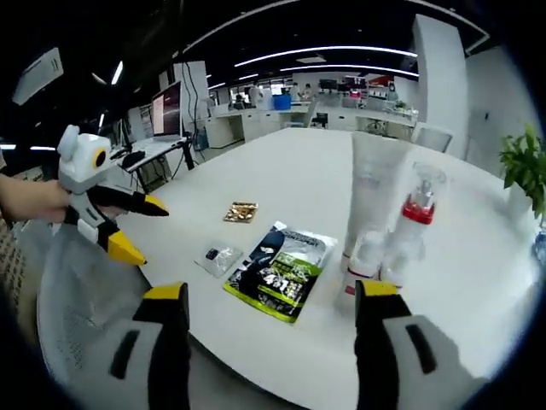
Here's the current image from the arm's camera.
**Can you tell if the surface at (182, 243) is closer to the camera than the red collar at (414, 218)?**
No

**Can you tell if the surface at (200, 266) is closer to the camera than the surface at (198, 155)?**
Yes

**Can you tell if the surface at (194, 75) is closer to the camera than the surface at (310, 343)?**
No

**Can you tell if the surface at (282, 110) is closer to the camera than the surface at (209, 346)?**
No

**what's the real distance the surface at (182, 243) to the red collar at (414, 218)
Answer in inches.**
14.8 in

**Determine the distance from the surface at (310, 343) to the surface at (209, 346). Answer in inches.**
4.7 in

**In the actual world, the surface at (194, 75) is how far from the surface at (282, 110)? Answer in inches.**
115.3 in

